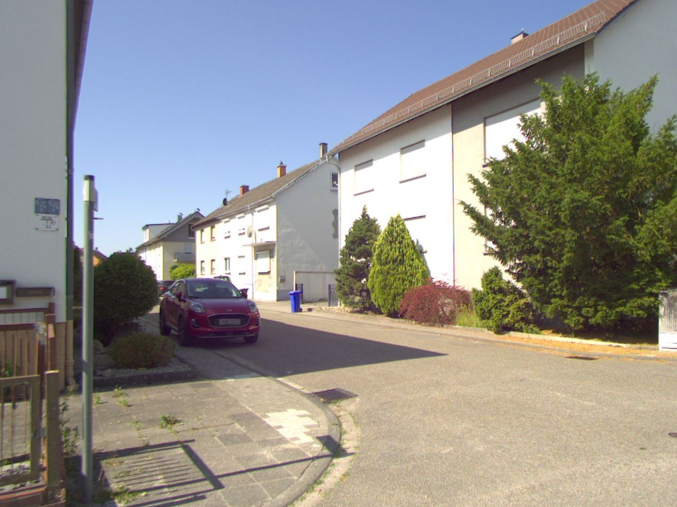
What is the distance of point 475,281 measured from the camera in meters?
16.3

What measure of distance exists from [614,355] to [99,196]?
9185 mm

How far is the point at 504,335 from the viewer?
12.1 m

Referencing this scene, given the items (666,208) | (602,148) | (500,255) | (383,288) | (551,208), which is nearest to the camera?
(666,208)

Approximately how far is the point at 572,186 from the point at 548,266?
273 centimetres

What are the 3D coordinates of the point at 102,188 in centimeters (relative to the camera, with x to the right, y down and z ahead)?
(-182, -48, 392)

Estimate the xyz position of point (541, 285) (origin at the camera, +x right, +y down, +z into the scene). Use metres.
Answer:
(4.80, 0.75, 11.72)

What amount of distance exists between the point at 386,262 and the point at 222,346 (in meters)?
7.86

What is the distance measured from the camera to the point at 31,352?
6.50 meters

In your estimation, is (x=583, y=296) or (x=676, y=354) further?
(x=583, y=296)

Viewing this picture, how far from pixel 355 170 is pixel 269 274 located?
11836 millimetres

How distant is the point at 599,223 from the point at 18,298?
1021 centimetres

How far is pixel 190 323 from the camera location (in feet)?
36.2

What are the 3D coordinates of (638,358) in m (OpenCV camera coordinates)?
(5.36, 1.80, 8.77)

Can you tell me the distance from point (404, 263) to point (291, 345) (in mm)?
7370

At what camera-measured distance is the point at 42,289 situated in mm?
6465

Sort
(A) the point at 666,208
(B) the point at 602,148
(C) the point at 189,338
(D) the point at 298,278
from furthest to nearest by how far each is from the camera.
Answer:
(D) the point at 298,278 → (C) the point at 189,338 → (B) the point at 602,148 → (A) the point at 666,208

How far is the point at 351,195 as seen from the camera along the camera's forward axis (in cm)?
2316

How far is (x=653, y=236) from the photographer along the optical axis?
9.36 meters

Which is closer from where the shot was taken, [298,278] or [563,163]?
[563,163]

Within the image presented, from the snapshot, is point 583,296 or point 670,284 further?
point 670,284

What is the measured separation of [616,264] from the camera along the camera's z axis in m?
12.0

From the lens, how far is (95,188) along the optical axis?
3.65 meters
